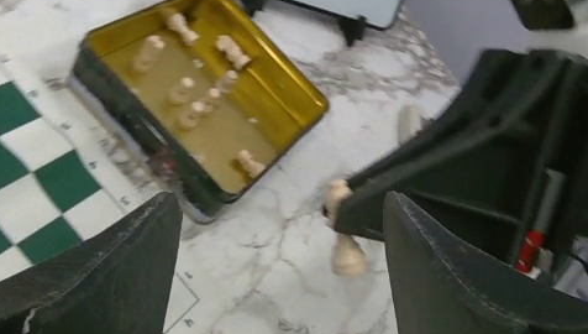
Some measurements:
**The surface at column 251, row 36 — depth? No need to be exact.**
The camera is 0.52 metres from the surface at column 251, row 36.

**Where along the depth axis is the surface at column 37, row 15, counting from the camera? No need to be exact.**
Around 0.45 metres.

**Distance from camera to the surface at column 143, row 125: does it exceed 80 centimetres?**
no

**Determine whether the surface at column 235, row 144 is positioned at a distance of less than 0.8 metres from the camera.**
yes

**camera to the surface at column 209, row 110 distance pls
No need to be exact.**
0.49 metres from the camera.

